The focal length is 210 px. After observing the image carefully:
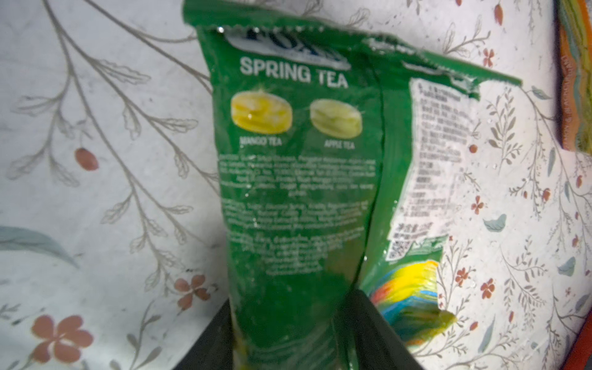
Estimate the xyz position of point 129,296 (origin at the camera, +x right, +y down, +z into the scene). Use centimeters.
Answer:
(-6.8, 4.2, 8.4)

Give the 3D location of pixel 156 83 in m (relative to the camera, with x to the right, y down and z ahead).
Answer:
(-0.053, -0.036, 0.079)

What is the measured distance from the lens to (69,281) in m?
0.077

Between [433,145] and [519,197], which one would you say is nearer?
[433,145]

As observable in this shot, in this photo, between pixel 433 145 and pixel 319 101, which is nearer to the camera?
pixel 319 101

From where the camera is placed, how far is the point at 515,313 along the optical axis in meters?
0.180

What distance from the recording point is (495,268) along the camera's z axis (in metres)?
0.164

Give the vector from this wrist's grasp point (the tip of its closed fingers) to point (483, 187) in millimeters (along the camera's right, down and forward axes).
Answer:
(135, -50, 55)

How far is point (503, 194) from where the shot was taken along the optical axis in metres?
0.157

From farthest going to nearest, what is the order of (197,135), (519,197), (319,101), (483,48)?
(519,197) > (483,48) > (197,135) > (319,101)

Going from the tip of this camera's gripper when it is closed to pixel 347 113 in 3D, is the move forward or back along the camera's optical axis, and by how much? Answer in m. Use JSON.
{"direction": "back", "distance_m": 0.026}

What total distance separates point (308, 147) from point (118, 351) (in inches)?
4.30

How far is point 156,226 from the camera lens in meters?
0.084

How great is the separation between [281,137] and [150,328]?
0.310 ft

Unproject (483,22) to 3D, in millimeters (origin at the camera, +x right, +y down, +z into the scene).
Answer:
(118, -97, 131)

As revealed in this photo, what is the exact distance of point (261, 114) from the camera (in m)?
0.059

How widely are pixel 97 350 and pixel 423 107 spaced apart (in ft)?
0.519

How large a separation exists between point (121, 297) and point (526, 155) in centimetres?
27.0

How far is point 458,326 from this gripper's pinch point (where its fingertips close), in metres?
0.147

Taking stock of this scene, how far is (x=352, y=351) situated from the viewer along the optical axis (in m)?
0.085

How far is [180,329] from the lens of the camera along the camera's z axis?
0.092 m

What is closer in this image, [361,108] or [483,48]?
[361,108]

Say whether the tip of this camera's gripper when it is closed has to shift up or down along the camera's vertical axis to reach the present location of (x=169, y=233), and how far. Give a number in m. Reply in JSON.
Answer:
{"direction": "up", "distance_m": 0.032}

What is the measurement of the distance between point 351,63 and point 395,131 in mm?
28

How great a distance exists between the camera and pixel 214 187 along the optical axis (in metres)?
0.090

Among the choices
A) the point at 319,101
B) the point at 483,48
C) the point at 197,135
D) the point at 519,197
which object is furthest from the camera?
the point at 519,197

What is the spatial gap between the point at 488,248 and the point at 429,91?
144mm
